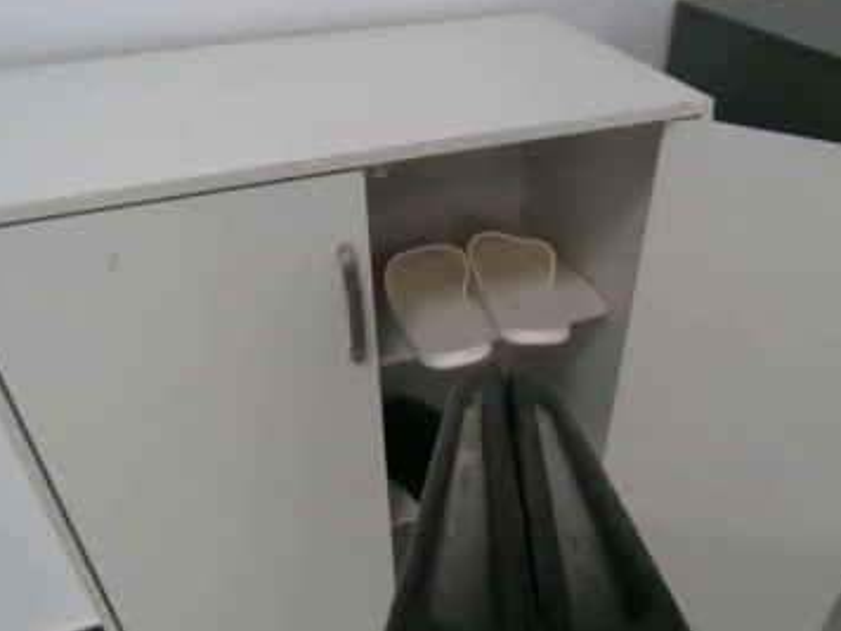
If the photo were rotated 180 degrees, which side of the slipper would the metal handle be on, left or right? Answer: right
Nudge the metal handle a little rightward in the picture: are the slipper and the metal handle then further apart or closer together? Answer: closer together
